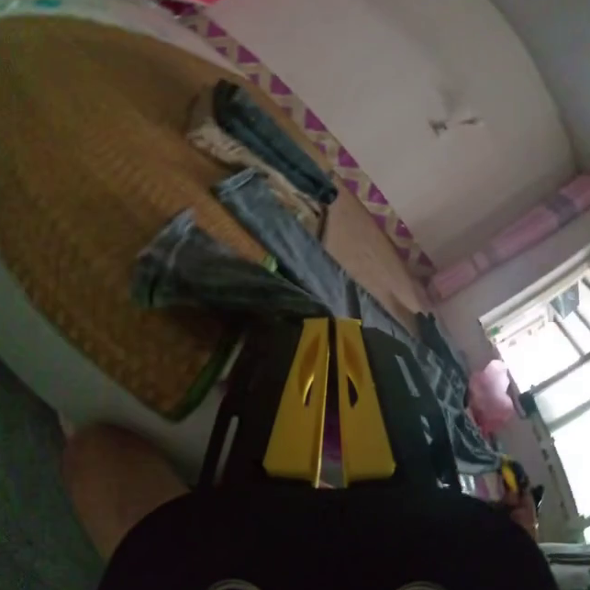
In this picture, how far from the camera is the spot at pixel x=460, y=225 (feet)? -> Approx. 8.3 ft.
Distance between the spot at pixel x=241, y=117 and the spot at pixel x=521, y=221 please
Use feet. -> Approx. 10.1 ft.
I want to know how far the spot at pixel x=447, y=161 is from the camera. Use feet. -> Approx. 7.1 ft.
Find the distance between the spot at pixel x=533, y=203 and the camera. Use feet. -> Approx. 7.0 ft.
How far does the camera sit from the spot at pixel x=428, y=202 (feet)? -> Approx. 8.1 ft.
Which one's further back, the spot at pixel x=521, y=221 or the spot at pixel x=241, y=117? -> The spot at pixel x=521, y=221.
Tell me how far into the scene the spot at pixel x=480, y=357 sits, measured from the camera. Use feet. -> Approx. 6.8 ft.
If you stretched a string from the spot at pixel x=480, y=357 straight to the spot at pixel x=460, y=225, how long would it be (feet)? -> Approx. 5.0 ft.
